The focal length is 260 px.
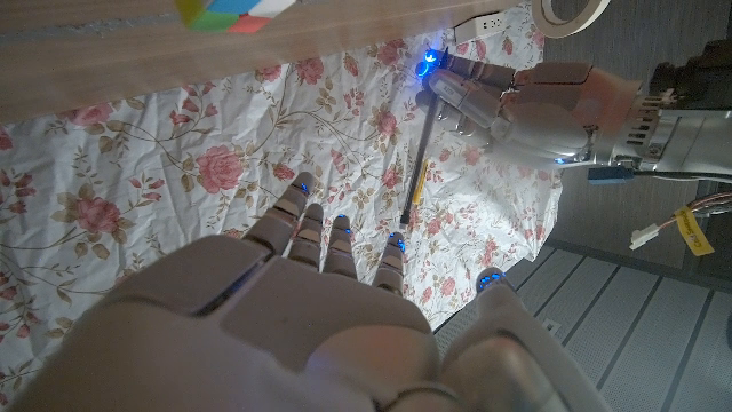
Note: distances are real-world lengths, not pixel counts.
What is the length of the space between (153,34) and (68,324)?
0.474m

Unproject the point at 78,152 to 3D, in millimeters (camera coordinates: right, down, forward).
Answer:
(-453, -89, 398)

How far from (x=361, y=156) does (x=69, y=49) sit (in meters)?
0.468

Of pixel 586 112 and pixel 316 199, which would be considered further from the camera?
pixel 316 199

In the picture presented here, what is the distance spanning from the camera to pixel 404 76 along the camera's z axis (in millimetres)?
650

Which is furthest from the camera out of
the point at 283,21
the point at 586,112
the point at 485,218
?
the point at 485,218

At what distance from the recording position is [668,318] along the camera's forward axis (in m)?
1.393

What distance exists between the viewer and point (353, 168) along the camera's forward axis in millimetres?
622

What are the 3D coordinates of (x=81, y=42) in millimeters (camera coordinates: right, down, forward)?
(-255, -140, 227)

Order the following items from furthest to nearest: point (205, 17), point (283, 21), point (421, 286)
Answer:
1. point (421, 286)
2. point (283, 21)
3. point (205, 17)

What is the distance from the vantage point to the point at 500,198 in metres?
0.896

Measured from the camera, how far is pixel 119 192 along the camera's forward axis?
1.409 ft

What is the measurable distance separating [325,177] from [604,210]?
194.4cm

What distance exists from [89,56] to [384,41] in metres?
0.543

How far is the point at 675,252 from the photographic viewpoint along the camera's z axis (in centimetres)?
153.2

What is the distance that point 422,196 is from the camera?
0.717 metres

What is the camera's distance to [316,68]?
55.0cm

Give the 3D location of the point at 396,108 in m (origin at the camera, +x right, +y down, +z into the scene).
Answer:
(0.065, -0.249, 0.646)

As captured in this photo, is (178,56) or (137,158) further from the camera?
(137,158)

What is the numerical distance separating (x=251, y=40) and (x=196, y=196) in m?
0.283

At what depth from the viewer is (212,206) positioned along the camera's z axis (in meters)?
0.497

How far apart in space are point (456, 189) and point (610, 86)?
1.832ft

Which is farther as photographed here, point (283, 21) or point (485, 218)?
point (485, 218)
